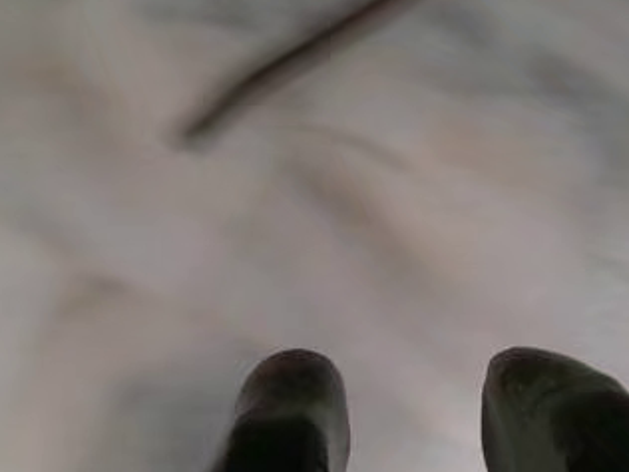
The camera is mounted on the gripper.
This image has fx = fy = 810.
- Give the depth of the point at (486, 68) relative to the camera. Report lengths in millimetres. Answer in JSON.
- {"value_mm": 776}
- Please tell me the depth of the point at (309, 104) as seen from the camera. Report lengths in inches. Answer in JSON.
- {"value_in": 30.8}
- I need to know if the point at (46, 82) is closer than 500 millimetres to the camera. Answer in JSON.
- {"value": false}
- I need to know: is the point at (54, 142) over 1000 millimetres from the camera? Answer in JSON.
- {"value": false}
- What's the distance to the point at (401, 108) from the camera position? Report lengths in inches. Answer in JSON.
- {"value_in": 30.4}
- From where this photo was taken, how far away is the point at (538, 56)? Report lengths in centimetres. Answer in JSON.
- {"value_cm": 77.6}
